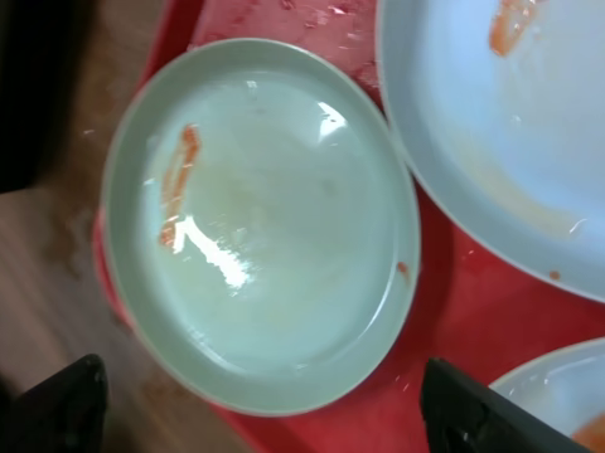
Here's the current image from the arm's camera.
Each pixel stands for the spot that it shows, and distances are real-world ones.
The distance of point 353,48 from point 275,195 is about 78 millimetres.
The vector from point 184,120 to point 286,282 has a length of 108 millimetres.
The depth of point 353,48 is 186 millimetres.
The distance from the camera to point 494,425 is 69 millimetres.
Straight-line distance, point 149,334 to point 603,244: 223 millimetres.
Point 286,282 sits 213 millimetres from the camera.
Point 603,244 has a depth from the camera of 153 millimetres.
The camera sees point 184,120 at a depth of 227 millimetres.
